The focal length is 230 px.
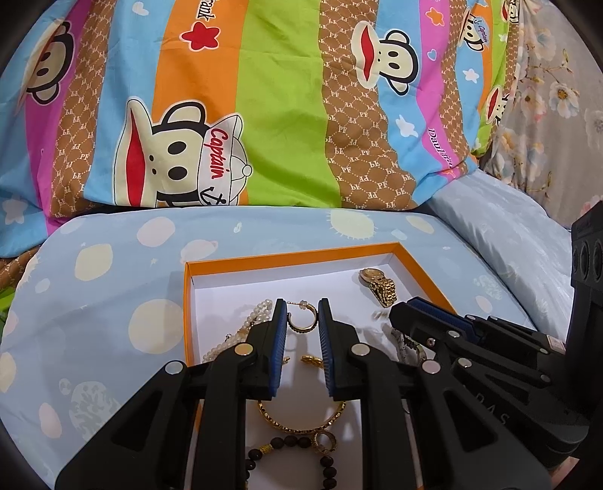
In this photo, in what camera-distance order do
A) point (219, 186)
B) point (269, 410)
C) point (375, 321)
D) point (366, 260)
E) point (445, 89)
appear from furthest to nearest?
point (445, 89) > point (219, 186) > point (366, 260) > point (375, 321) > point (269, 410)

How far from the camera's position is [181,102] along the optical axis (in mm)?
254

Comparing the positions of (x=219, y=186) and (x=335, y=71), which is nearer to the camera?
(x=219, y=186)

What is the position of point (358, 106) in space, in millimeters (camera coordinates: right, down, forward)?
(107, -257, 368)

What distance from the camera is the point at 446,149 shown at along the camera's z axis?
18.82 inches

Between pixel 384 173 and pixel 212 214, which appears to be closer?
pixel 212 214

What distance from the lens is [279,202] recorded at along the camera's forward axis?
0.332 m

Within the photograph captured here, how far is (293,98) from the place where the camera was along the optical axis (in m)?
0.316

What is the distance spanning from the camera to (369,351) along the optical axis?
0.248 feet

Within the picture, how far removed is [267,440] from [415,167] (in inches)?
17.68

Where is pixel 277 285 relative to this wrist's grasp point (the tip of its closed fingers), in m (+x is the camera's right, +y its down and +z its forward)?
(-0.020, 0.000, 0.064)

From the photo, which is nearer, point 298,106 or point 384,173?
point 298,106

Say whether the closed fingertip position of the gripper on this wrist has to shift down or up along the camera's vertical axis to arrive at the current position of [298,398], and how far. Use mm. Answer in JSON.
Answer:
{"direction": "down", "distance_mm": 65}

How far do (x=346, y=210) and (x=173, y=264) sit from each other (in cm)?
23.4

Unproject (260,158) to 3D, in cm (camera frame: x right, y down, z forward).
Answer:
(-6.0, -12.7, 32.0)

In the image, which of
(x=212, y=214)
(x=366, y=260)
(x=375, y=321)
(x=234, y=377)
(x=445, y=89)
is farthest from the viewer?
(x=445, y=89)

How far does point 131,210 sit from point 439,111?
747mm

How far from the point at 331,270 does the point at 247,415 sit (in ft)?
0.474

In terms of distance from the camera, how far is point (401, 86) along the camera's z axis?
15.93 inches

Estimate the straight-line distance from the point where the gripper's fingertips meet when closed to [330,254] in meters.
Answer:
0.082

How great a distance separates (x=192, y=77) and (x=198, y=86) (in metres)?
0.020

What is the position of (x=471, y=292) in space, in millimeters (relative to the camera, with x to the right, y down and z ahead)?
(217, 61, 234)

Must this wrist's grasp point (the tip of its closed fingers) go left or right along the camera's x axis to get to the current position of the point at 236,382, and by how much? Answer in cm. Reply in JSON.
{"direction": "left", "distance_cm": 2.0}

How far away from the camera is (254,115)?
30.2 centimetres

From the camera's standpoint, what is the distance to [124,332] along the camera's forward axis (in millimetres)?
129

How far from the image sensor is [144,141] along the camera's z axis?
0.237 metres

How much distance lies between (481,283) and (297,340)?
0.270 meters
